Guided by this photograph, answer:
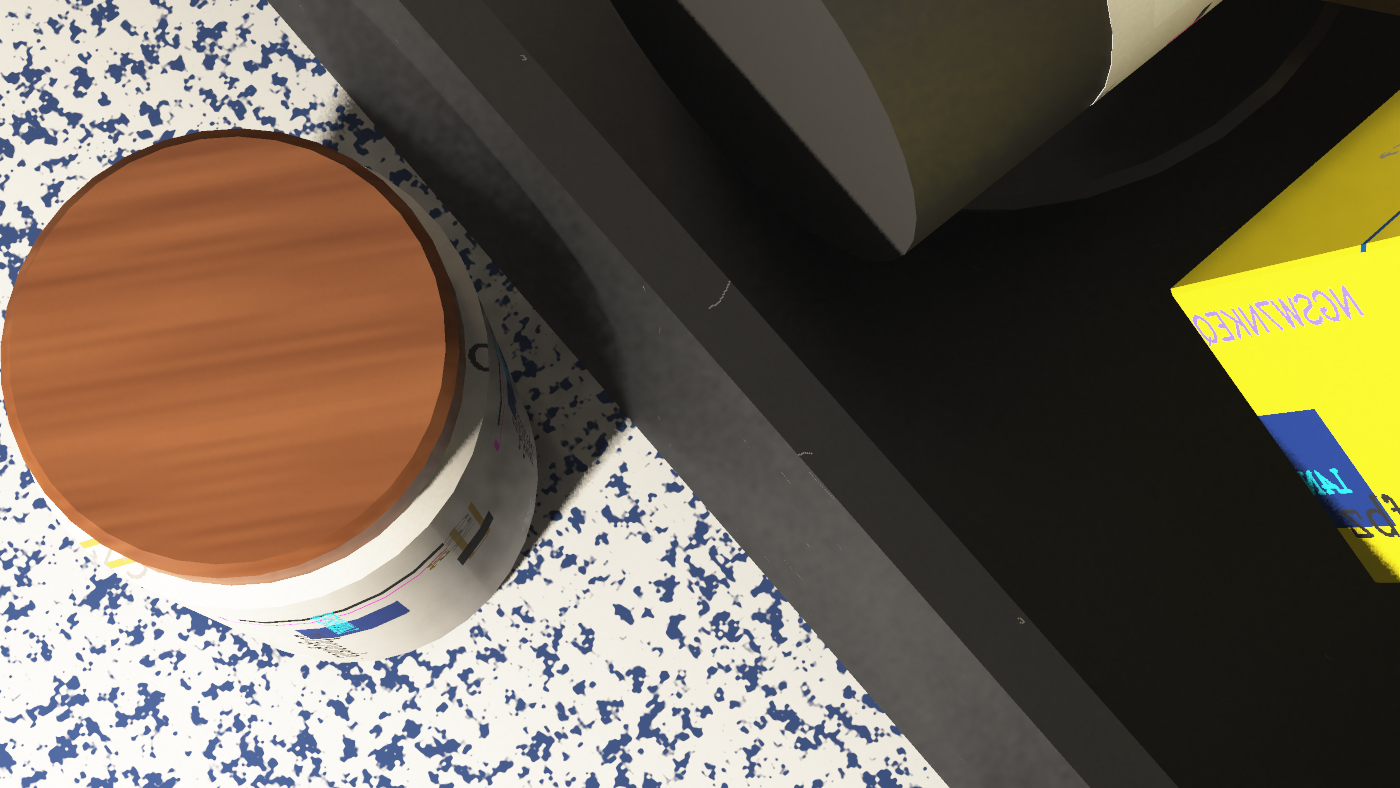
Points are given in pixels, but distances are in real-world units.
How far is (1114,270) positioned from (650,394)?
0.415ft

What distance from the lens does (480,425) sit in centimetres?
40.2

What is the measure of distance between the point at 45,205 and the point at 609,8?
134 millimetres

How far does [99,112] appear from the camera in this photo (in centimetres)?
54.2

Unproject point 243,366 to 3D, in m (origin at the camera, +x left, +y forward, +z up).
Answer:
(0.073, 0.383, 0.004)

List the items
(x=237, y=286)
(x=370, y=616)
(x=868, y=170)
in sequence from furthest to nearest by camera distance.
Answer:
(x=370, y=616), (x=237, y=286), (x=868, y=170)

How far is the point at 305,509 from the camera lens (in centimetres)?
37.9

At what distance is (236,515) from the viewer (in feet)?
1.244

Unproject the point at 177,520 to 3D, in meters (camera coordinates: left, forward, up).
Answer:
(0.083, 0.379, -0.020)

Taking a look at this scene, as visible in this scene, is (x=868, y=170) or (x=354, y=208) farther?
(x=354, y=208)

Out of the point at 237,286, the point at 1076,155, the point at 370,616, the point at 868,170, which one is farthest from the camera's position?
the point at 1076,155

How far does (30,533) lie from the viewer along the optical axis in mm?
524

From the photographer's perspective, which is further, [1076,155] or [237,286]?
[1076,155]

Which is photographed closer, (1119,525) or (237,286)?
(237,286)

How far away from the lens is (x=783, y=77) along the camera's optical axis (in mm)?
366

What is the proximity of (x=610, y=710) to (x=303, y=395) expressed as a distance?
6.17 inches

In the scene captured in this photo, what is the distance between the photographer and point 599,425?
528mm

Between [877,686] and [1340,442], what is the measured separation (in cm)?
14.7

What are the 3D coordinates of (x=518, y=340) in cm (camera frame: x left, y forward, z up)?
(4.0, 53.2, 1.2)

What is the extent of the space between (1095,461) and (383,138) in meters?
0.174

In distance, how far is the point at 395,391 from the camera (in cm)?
38.3

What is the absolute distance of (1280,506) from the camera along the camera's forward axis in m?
0.521

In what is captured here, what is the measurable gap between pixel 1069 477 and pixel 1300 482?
5.0 cm
